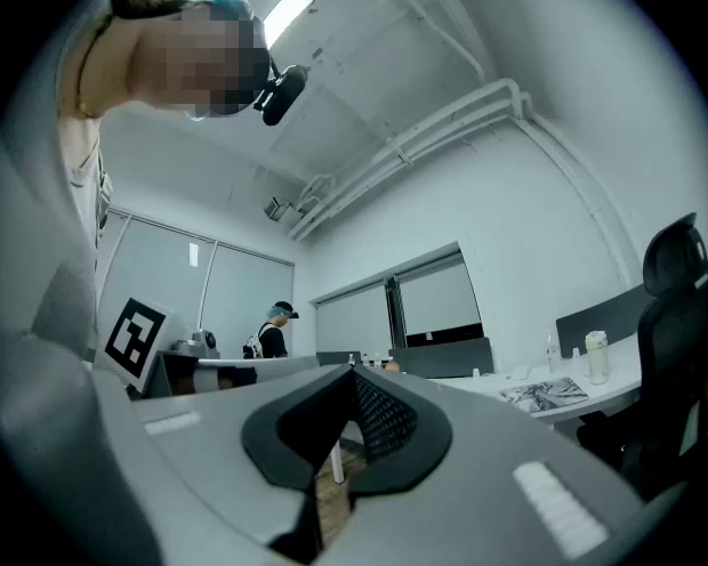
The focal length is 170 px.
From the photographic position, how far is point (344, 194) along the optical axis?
2.031m

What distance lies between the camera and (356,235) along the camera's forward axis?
2123 mm

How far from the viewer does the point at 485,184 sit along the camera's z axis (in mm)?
1120

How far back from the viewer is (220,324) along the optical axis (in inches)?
64.96

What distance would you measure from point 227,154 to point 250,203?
40.94 inches

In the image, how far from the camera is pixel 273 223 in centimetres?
252.3

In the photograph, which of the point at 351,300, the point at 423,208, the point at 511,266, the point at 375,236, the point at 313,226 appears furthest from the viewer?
the point at 313,226

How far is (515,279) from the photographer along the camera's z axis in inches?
35.79

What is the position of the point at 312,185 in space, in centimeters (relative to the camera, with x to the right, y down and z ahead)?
(-58.3, -136.1, 217.4)

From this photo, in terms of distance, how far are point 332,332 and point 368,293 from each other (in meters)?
0.749

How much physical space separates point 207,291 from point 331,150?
2.473 m

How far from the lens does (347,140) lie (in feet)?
6.477

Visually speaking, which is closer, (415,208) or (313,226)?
(415,208)

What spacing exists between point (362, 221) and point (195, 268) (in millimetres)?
2108

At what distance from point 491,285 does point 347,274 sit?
148.4 centimetres

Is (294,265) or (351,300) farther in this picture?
(294,265)

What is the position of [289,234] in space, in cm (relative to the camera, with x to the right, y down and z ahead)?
(-101.8, -76.4, 256.6)

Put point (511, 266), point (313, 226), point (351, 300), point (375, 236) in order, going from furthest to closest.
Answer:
1. point (313, 226)
2. point (351, 300)
3. point (375, 236)
4. point (511, 266)

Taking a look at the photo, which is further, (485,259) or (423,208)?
(423,208)

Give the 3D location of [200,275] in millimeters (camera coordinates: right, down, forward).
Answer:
(-1783, -77, 1615)

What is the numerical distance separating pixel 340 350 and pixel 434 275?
4.624 ft

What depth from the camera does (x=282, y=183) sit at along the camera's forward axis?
9.177 ft

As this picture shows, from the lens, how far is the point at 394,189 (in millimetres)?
1838
